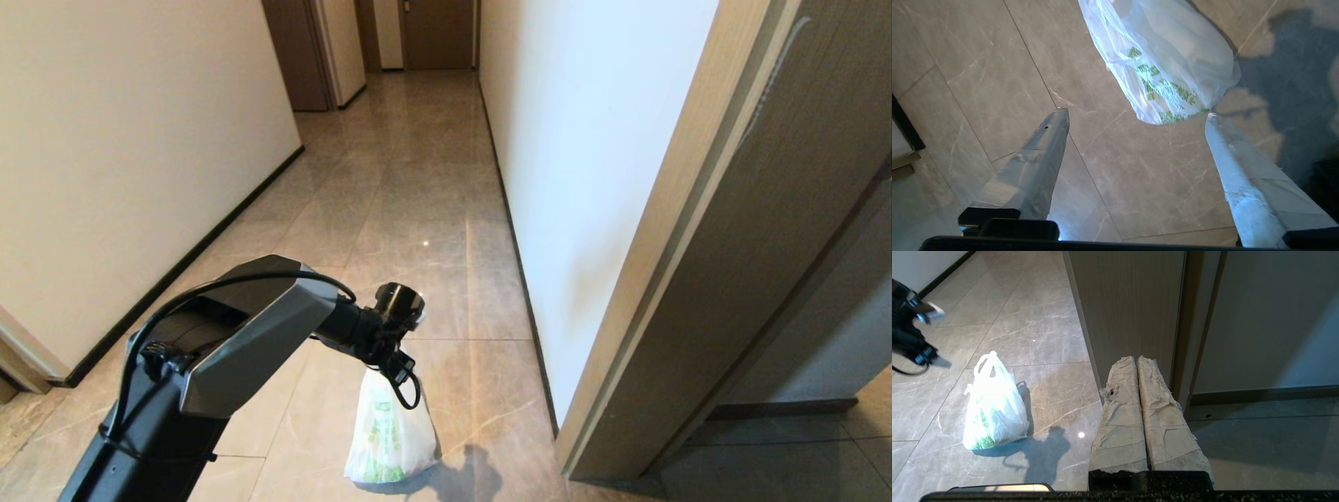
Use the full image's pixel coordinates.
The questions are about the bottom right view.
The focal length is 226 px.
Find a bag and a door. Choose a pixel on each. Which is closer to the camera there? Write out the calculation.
Bag: at (993, 408), depth ≈ 77.6 cm
Door: at (1129, 303), depth ≈ 41.2 cm
Comparison: 41.2 < 77.6
Closer: door
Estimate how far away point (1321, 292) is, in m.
0.586
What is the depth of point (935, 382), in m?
1.149
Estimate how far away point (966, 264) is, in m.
2.201
